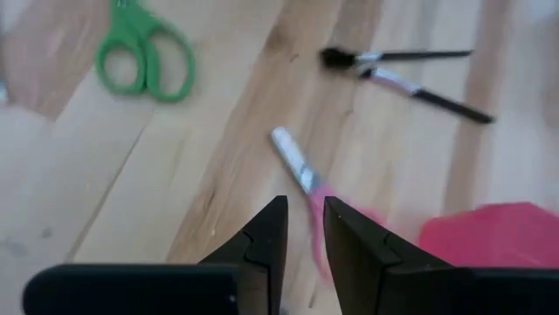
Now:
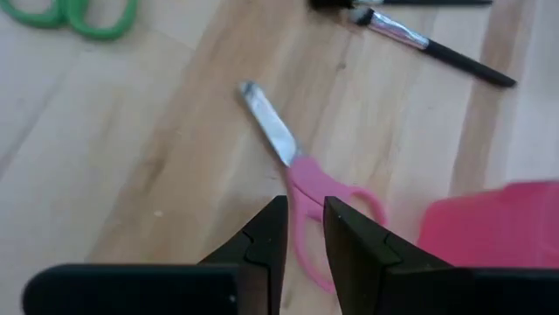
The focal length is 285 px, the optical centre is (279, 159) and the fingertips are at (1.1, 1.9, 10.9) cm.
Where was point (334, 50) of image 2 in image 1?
[344, 99]
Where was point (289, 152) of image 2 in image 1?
[310, 182]
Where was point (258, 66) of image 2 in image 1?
[285, 114]
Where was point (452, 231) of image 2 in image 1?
[442, 244]
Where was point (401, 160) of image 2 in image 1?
[400, 187]
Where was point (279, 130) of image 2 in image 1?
[302, 165]
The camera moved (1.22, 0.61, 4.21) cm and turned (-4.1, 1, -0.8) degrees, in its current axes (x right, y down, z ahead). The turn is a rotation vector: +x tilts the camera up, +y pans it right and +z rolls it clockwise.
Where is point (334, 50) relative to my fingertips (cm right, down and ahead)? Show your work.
Match in image 1: (344, 99)
Lens distortion: small
Without the rotation = (344, 99) rotated by (4.1, -1, 0.8) degrees = (341, 79)
Shift in y = 79 - 50 = 29 px
Pixels from centre = 79 - 159 = -80 px
Depth = (focal length × move down - pixels from centre × move ahead) / shift = (285 × 0.61 - (-80) × 4.21) / 29 = (173.85 - (-336.8)) / 29 = 510.65 / 29 = 17.6 cm
Right of the camera = (x - centre x) × depth / focal length = (334 - 279) × 17.6 / 285 = 3.4 cm
Down from the camera = (y - centre y) × depth / focal length = (50 - 159) × 17.6 / 285 = -6.7 cm
Offset = (right, down, depth) - fingertips = (3.4, -6.7, 17.6) - (1.1, 1.9, 10.9) = (2.3, -8.6, 6.7) cm
Between the fingers? no
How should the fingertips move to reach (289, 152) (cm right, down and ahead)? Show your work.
Match in image 1: (310, 182)
Lens distortion: small
Without the rotation = (310, 182) rotated by (4.1, -1, 0.8) degrees = (305, 162)
Shift in x = 305 - 289 = 16 px
Pixels from centre = 305 - 279 = 26 px
Depth = (focal length × move right - pixels from centre × move ahead) / shift = (285 × 1.22 - 26 × 4.21) / 16 = (347.7 - 109.46) / 16 = 238.24 / 16 = 14.9 cm
Right of the camera = (x - centre x) × depth / focal length = (289 - 279) × 14.9 / 285 = 0.5 cm
Down from the camera = (y - centre y) × depth / focal length = (152 - 159) × 14.9 / 285 = -0.4 cm
Offset = (right, down, depth) - fingertips = (0.5, -0.4, 14.9) - (1.1, 1.9, 10.9) = (-0.6, -2.3, 4.0) cm
Between the fingers? no
